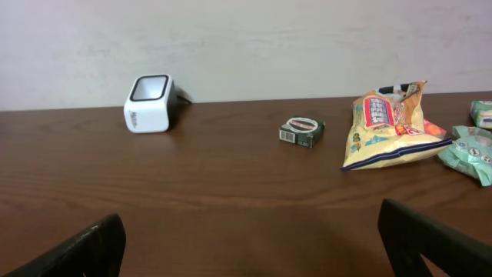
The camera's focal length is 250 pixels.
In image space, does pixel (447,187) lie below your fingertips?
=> no
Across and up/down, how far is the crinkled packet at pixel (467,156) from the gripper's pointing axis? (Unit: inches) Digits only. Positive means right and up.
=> (11.7, -3.5)
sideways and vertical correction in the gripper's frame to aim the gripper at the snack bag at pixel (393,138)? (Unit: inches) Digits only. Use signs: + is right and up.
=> (8.2, -3.0)
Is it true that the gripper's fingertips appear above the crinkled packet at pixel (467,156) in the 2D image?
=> no
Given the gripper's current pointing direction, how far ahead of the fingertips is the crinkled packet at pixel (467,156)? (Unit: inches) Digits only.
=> 8.7
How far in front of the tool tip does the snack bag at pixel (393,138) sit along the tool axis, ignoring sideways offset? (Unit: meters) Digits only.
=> 0.245
